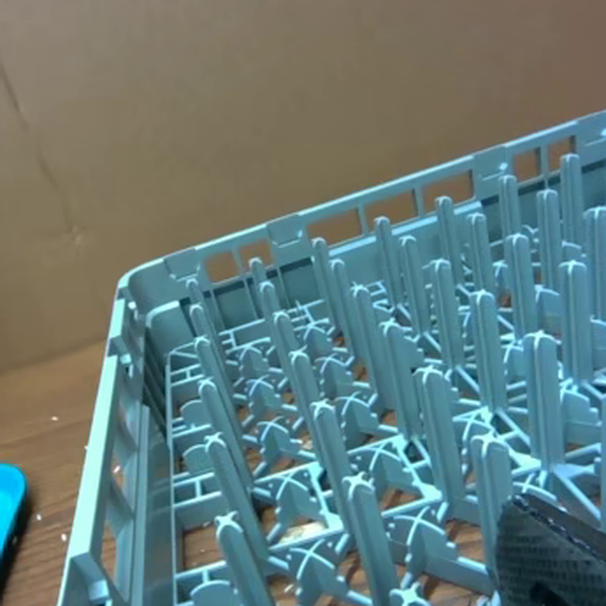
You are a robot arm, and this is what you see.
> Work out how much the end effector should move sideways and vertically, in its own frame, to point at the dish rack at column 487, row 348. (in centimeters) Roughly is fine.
Shift 15 cm right and 8 cm down.
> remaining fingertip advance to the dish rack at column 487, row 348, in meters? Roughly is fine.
Around 0.22 m forward.
